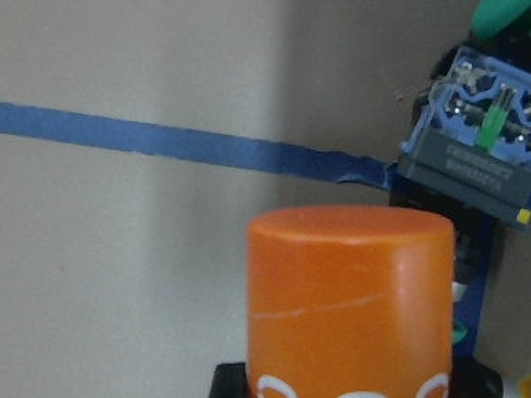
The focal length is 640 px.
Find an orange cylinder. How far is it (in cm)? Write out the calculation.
Pixel: (350, 283)
Endpoints: (247, 350), (449, 351)
Size in pixels = sqrt((449 - 247)^2 + (351 - 350)^2) = 202 px
Real size: about 4.4 cm
Depth = focal length * real size / size in pixels = 640 * 4.4 / 202 = 13.9 cm
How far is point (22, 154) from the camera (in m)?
0.204
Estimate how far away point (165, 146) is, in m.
0.201
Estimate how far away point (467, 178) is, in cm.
16.8
